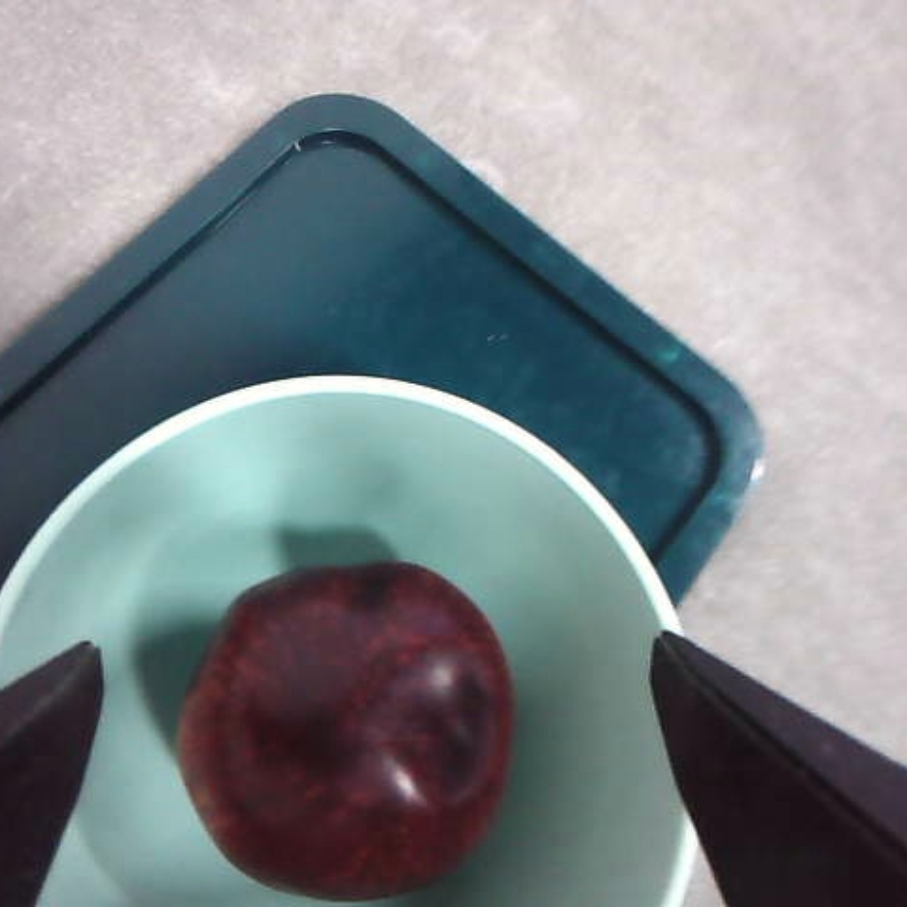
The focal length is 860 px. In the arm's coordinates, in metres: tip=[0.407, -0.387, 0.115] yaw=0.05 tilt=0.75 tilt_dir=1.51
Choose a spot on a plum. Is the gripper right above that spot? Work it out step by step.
Plum: pixel (348, 730)
Going straight down, the gripper lands at: (376, 678)
Gap right in the picture ≈ -0.004 m
Gap up in the picture ≈ -0.008 m
Picture right, in the arm's axes = (cos(yaw), sin(yaw)) = (cos(0.05), sin(0.05)) = (0.999, 0.050)
Picture up, in the arm's axes = (-sin(yaw), cos(yaw)) = (-0.050, 0.999)
Move = gap right · picture right + gap up · picture up = -0.004 · (0.999, 0.050) + (-0.008) · (-0.050, 0.999) = (-0.004, -0.008) m
Target = tip + move = (0.407, -0.387) + (-0.004, -0.008) = (0.403, -0.395) m
Length of the move = √((-0.004)² + (-0.008)²) = 0.009 m
Lined up (within 0.02 m)? 0.009 < 0.02, so yes
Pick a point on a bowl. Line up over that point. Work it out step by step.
Bowl: pixel (329, 456)
Going straight down, the gripper lands at: (376, 678)
Gap right in the picture ≈ -0.008 m
Gap up in the picture ≈ 0.049 m
Picture right, in the arm's axes = (cos(yaw), sin(yaw)) = (cos(0.05), sin(0.05)) = (0.999, 0.050)
Picture up, in the arm's axes = (-sin(yaw), cos(yaw)) = (-0.050, 0.999)
Move = gap right · picture right + gap up · picture up = -0.008 · (0.999, 0.050) + 0.049 · (-0.050, 0.999) = (-0.010, 0.049) m
Target = tip + move = (0.407, -0.387) + (-0.010, 0.049) = (0.397, -0.338) m
Length of the move = √((-0.010)² + 0.049²) = 0.050 m
Lined up before the move (within 0.02 m)? 0.050 ≥ 0.02, so no
